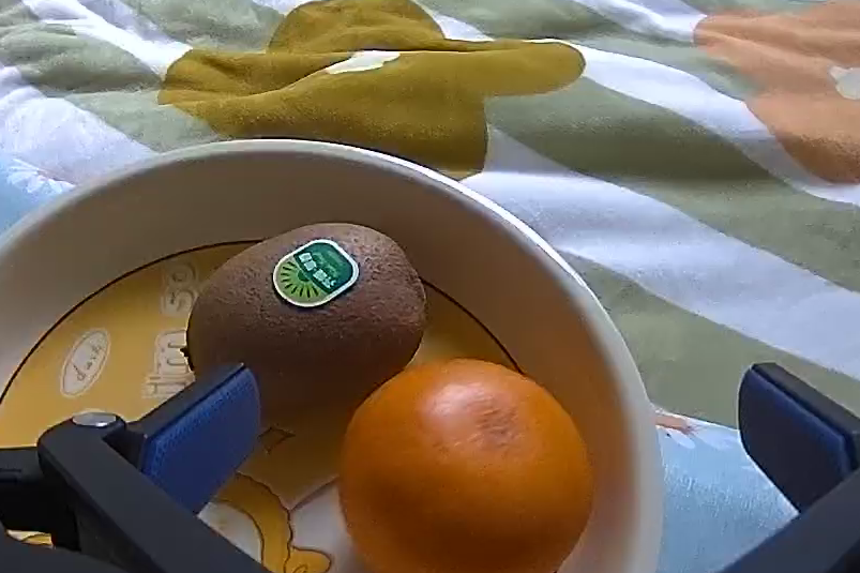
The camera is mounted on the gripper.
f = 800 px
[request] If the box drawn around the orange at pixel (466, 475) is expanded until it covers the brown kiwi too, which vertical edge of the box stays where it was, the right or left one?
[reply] right
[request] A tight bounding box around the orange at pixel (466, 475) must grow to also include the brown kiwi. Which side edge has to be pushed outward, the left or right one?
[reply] left
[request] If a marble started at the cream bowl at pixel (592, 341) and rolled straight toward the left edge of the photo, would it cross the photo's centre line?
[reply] yes
